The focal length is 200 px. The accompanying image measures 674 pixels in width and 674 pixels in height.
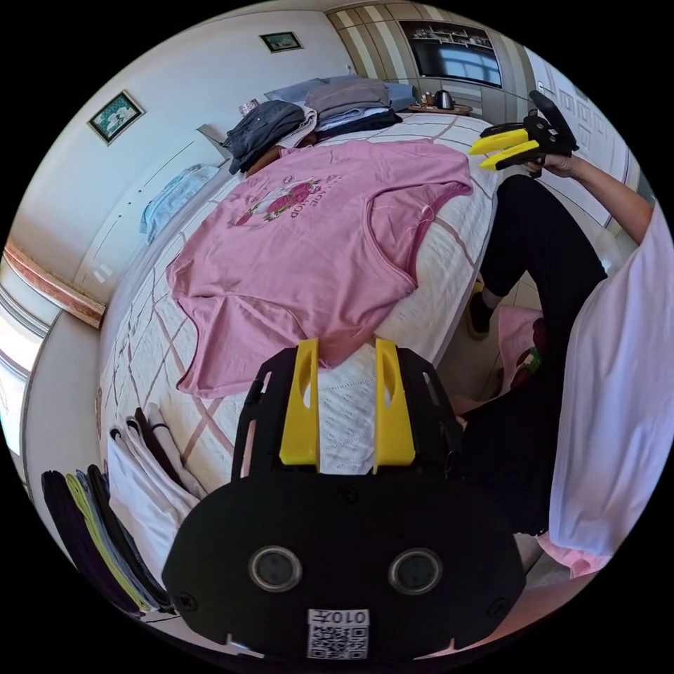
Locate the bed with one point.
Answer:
[448,267]

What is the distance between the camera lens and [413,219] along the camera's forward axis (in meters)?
0.227

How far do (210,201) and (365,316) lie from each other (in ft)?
3.295

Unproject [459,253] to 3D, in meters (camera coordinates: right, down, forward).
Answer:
(0.170, -0.127, 0.232)

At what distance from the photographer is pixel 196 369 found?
229mm

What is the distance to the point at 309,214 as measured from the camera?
0.941ft

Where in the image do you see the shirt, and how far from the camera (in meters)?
[316, 246], 0.252 meters

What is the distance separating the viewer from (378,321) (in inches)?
7.98

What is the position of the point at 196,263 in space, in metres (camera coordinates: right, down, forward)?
(-0.346, -0.192, 0.376)

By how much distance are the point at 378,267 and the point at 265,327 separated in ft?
0.491

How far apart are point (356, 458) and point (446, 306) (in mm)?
219

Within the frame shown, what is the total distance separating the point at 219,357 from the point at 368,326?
0.640 feet

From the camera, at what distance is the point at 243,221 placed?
0.373 metres

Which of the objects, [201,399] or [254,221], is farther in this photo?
[254,221]

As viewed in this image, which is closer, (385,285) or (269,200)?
(385,285)

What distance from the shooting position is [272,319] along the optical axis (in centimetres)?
21.8

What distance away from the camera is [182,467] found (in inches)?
7.49

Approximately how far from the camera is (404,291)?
0.202 meters

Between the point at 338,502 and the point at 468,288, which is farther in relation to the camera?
the point at 468,288
